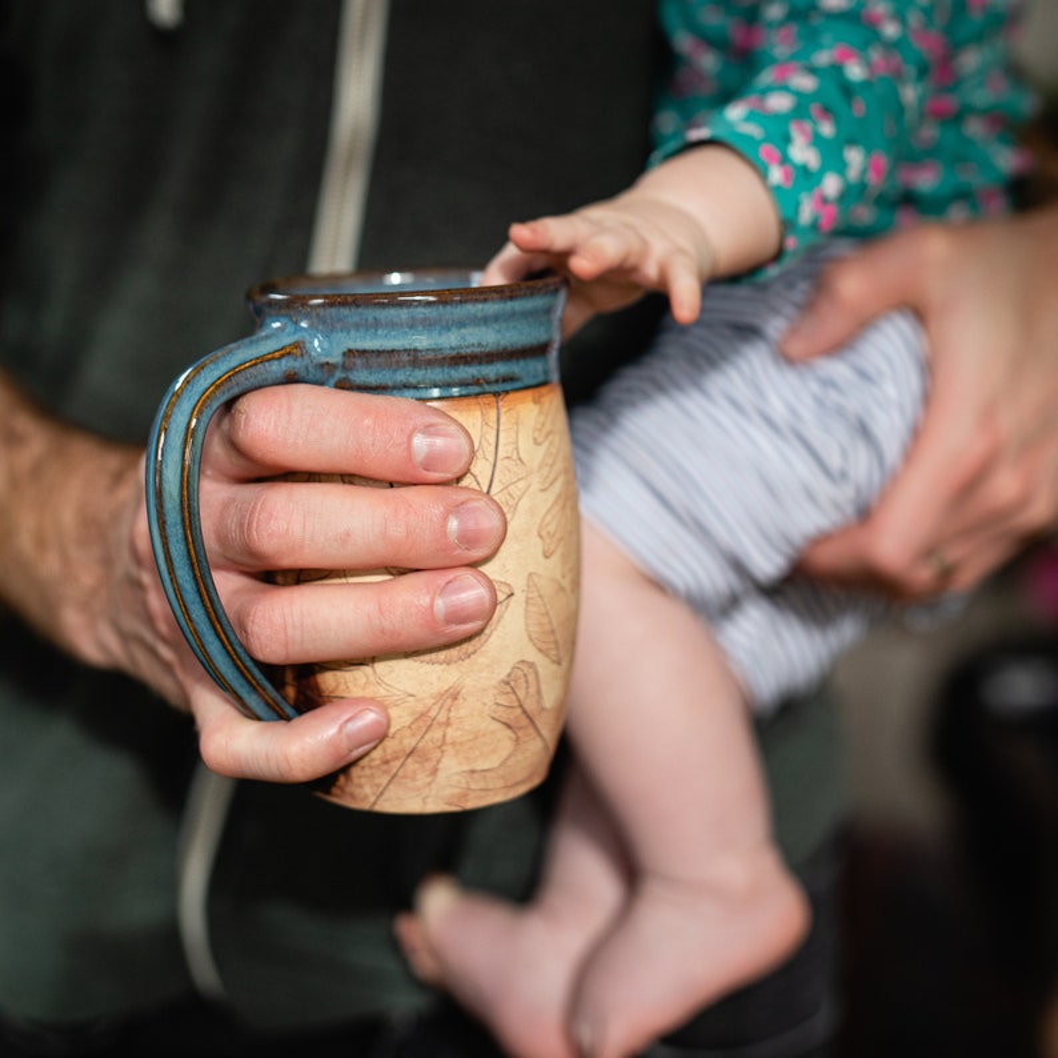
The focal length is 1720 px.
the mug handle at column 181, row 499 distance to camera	0.361 metres
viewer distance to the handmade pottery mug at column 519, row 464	0.380 metres
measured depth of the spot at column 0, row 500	0.548 metres
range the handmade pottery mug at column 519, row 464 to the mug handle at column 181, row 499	0.074 metres
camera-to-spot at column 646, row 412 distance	0.525 metres
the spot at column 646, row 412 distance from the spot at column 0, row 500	0.208 metres
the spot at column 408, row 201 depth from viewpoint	0.538 metres
